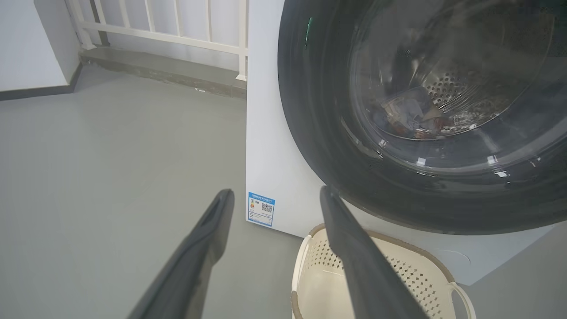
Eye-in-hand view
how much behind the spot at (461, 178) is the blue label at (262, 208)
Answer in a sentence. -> My estimate is 20 cm.
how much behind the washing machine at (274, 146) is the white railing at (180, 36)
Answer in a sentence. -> My estimate is 61 cm.
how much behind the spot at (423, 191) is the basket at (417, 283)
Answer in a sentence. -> My estimate is 10 cm.
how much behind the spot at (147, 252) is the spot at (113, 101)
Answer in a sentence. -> My estimate is 48 cm.
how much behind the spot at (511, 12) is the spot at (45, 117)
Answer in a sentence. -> My estimate is 59 cm.
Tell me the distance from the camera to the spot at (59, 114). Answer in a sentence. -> I'd estimate 84 cm.
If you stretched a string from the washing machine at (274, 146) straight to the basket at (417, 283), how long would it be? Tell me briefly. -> Around 40 cm, point to point.
